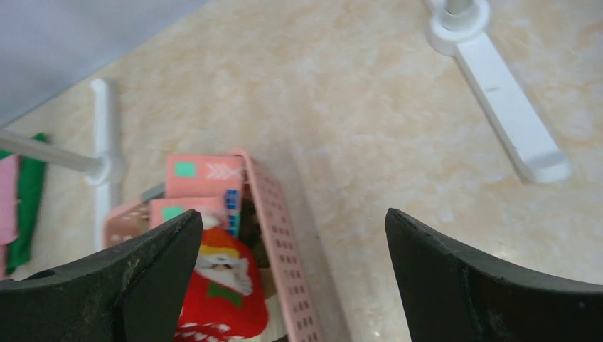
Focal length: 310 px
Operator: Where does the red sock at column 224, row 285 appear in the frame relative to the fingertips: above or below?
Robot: Below.
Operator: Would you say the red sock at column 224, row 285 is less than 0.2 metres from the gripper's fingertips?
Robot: Yes.
